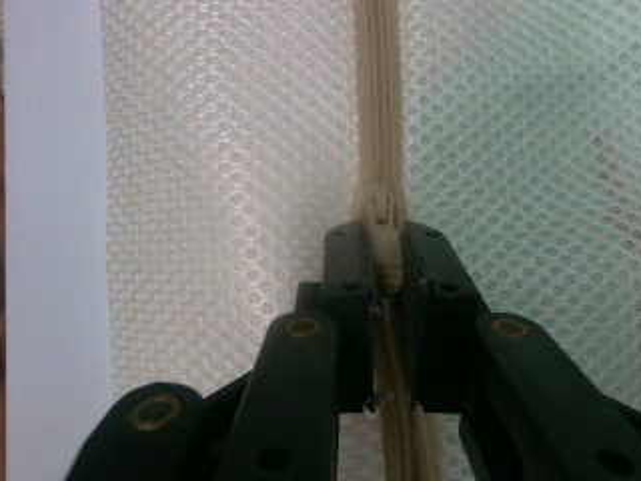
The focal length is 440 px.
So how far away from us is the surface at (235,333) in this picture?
0.124m

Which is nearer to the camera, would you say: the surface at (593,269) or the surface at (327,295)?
the surface at (327,295)

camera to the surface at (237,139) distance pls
0.126m

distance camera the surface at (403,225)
0.097m

